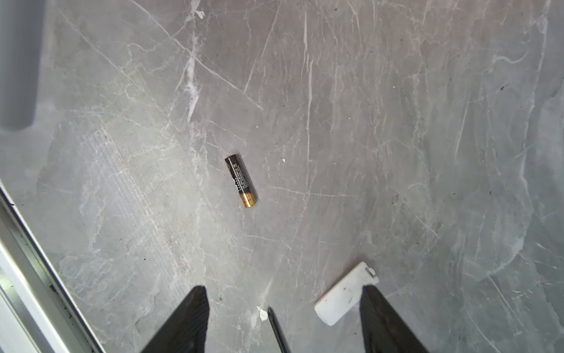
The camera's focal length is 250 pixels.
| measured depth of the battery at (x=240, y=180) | 21.2cm |
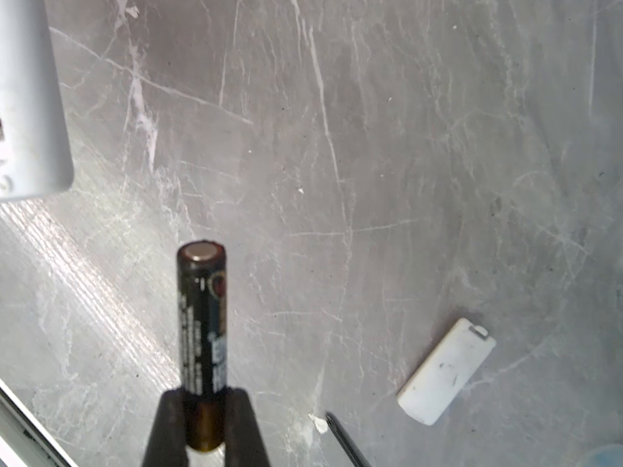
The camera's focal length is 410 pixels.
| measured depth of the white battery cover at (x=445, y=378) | 26.7cm |
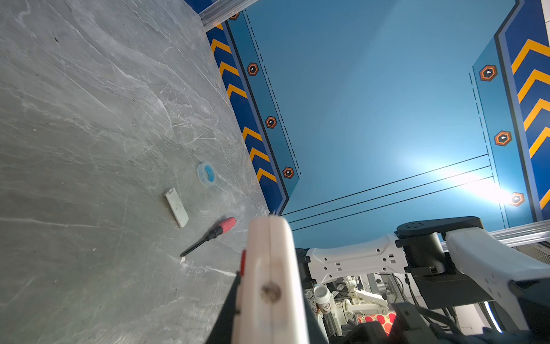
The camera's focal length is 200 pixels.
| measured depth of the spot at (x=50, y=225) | 17.5cm |
